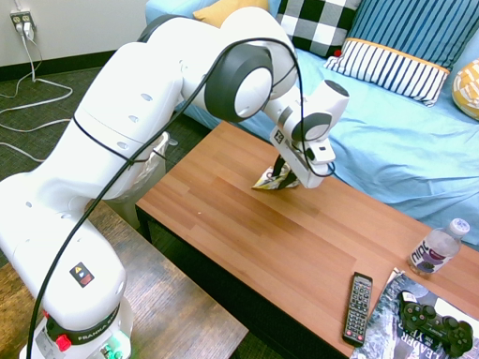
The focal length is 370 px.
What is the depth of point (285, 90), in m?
0.613
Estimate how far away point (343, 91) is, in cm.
82.7
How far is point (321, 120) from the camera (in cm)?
80.0
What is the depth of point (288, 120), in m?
0.811
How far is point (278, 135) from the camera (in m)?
1.020
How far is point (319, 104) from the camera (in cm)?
80.7
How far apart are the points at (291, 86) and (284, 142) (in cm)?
40.4
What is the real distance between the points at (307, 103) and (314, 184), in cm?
23.1
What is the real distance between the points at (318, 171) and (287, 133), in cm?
15.0
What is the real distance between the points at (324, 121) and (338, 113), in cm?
6.7
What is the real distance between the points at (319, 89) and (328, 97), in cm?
3.0
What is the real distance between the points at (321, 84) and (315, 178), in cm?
23.3
